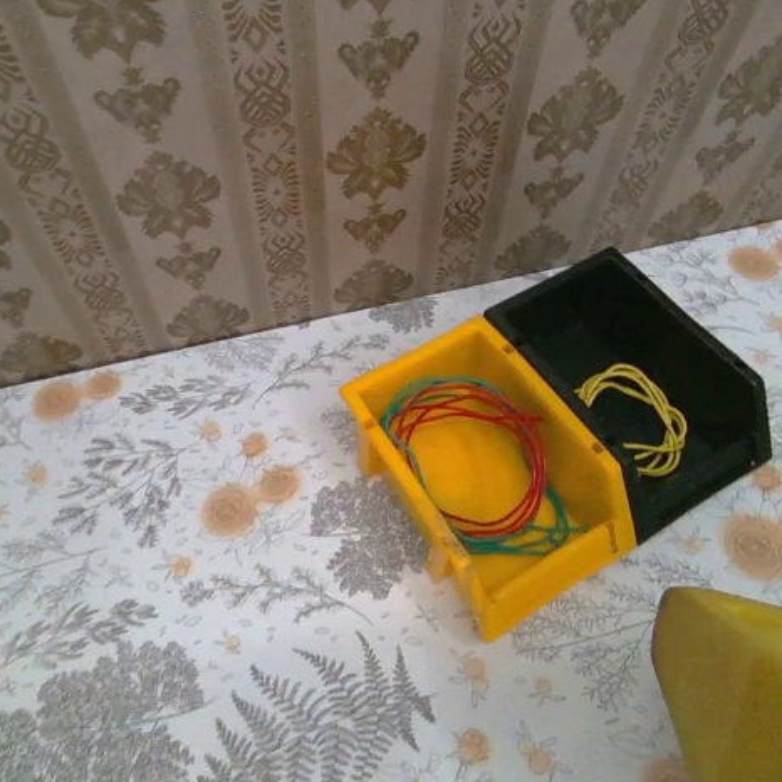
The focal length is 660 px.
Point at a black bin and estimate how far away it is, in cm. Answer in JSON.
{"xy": [727, 390], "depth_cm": 44.3}
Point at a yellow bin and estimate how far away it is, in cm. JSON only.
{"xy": [500, 598], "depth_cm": 39.6}
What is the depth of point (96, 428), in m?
0.529
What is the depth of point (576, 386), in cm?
51.6
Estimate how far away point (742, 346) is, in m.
0.528
